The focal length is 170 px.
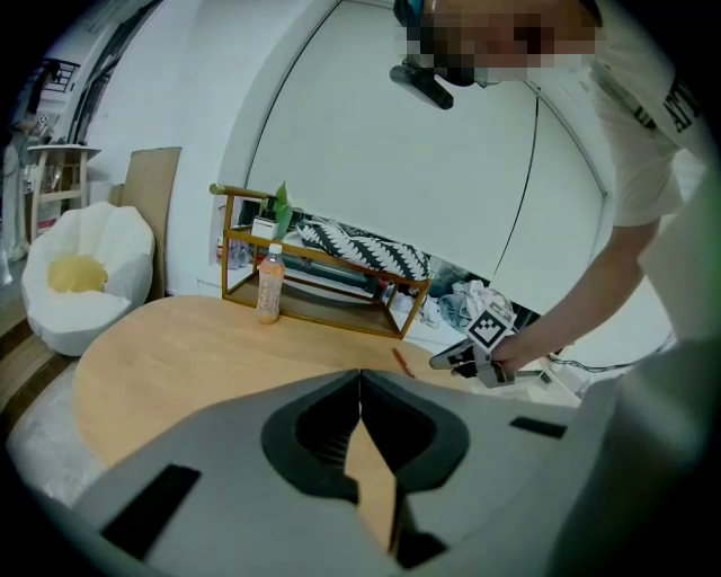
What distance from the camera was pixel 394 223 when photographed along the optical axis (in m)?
0.931

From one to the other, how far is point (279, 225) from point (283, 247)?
12.3 cm

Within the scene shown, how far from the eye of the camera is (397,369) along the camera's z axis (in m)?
0.452

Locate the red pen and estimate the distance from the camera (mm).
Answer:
[402, 362], 488 mm

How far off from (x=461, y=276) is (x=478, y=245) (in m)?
0.423

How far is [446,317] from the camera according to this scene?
1.146m

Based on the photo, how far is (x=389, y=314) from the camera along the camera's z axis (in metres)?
0.769

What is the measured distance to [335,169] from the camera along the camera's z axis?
2.643 ft

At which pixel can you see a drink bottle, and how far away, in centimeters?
[268,285], 40.2 centimeters

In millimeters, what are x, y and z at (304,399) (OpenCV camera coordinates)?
(-26, 51, 67)

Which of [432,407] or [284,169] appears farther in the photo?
[284,169]

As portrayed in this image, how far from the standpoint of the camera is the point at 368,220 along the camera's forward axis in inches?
36.08

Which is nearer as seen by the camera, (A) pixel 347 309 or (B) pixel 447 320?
(A) pixel 347 309

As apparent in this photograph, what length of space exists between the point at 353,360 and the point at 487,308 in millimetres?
342

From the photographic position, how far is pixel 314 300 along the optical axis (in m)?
0.745

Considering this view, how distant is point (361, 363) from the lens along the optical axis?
1.426 feet

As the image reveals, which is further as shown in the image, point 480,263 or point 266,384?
point 480,263

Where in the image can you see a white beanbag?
[79,276]

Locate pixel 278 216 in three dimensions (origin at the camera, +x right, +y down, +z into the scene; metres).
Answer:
(-0.267, -0.229, 0.497)
